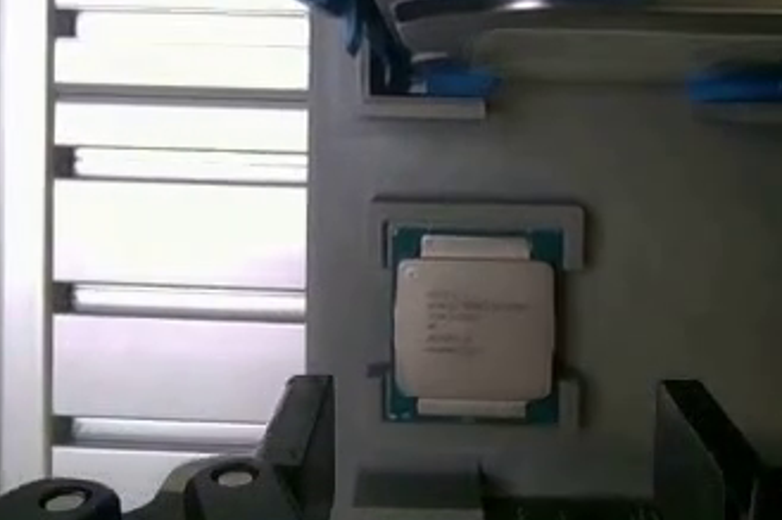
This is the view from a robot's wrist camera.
[INFO] the cpu at x=474, y=321 observed depth: 24.7 cm
[INFO] the cpu at x=474, y=321 grip opening: 4.3 cm
